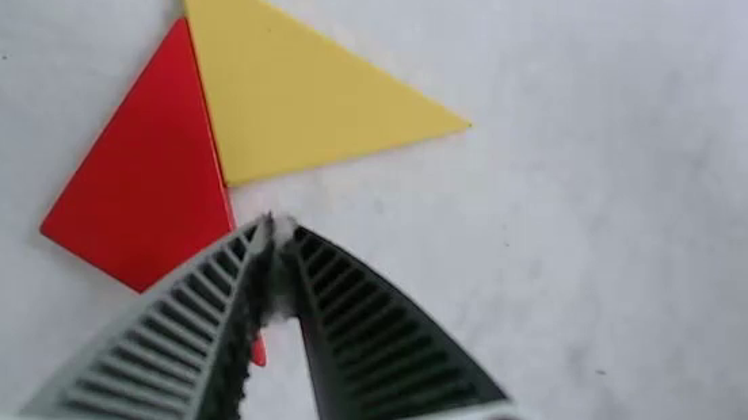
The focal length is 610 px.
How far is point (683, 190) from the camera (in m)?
0.159
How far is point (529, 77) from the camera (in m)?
0.160
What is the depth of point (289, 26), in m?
0.159
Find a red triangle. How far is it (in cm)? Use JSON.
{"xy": [140, 175], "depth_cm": 15.9}
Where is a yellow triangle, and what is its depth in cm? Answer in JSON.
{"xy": [289, 92], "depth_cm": 15.6}
